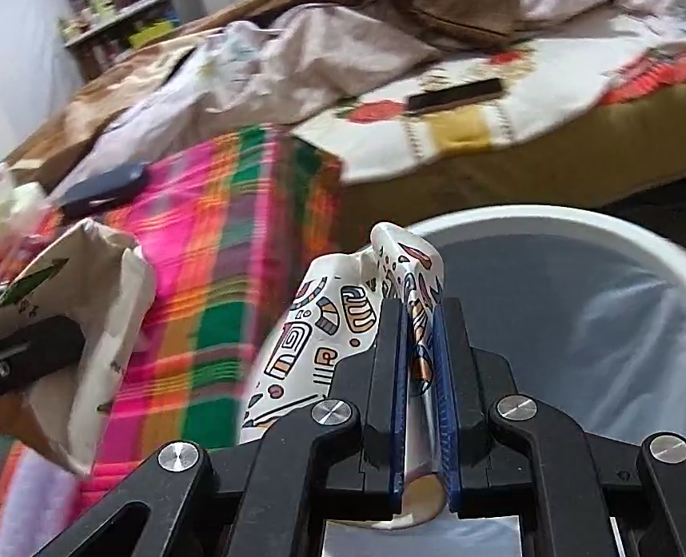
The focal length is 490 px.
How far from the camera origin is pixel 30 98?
6.215ft

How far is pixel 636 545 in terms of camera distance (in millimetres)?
60

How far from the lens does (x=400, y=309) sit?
0.116 m

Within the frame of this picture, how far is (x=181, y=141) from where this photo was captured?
0.763 m

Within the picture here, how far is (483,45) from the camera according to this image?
0.821 meters

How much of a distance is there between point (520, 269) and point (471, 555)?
7.05 inches

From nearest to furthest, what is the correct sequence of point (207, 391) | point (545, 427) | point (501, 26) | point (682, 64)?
1. point (545, 427)
2. point (207, 391)
3. point (682, 64)
4. point (501, 26)

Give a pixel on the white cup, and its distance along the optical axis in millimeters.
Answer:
(102, 302), 169 millimeters

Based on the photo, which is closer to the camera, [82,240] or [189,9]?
[82,240]

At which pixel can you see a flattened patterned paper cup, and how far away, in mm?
[310, 343], 145 mm

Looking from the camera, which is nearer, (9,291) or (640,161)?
(9,291)

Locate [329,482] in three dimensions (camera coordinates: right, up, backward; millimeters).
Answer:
(-3, -33, -75)

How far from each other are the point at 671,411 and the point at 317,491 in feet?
0.750

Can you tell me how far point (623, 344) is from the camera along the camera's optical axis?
0.836 ft

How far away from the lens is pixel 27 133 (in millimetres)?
1866

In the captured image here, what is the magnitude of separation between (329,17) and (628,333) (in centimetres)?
78.6

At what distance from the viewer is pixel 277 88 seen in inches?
31.11

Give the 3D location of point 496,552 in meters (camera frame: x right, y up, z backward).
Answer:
(0.078, -0.158, -0.237)

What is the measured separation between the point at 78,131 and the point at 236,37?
0.446 metres
